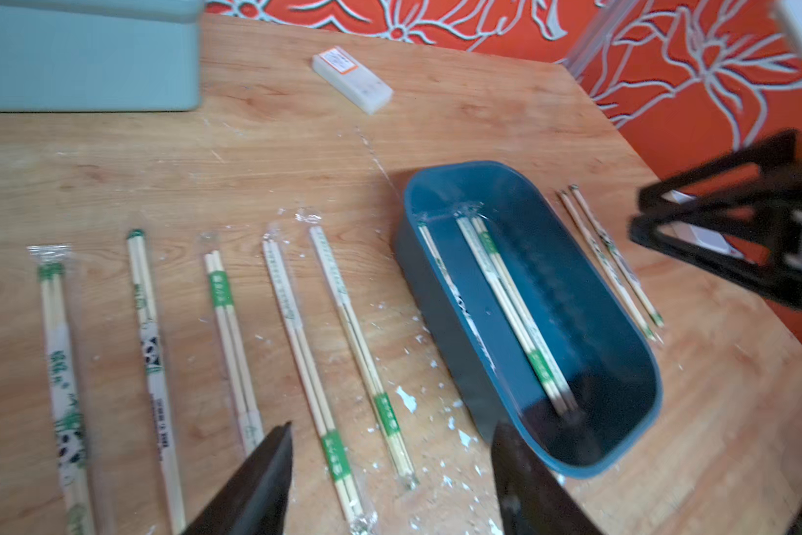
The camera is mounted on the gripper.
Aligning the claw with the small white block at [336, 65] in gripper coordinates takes 65 millimeters left and 101 millimeters up.
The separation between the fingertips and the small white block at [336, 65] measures 425 millimeters.
